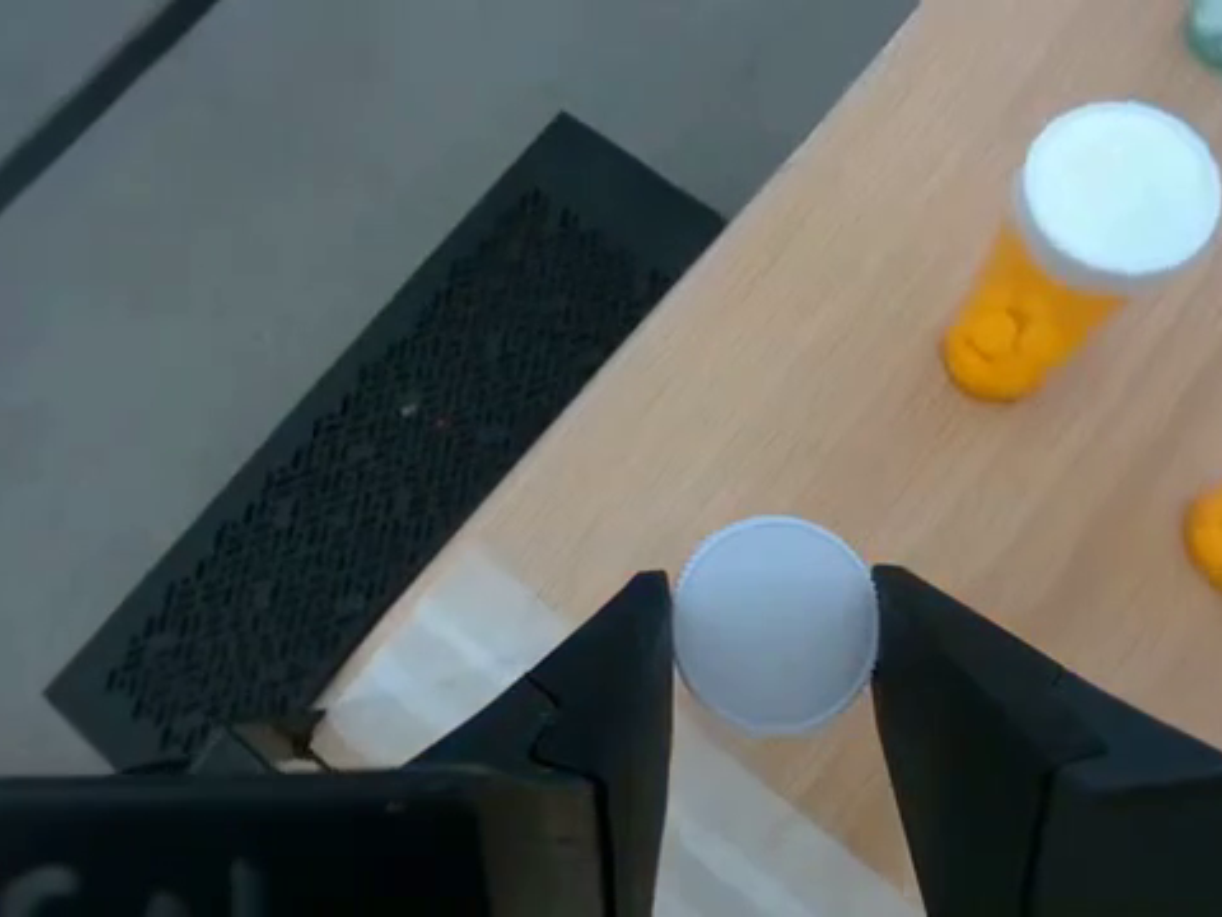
With the camera unmoved, the horizontal direction the small orange bottle at pixel column 1118, row 187 must move in to be centred is left.
The small orange bottle at pixel column 1118, row 187, compared to the white cap at pixel column 772, row 594, appears on the right side in the image.
Considering only the image's vertical axis, the way the small orange bottle at pixel column 1118, row 187 lies from the white cap at pixel column 772, row 594 is up.
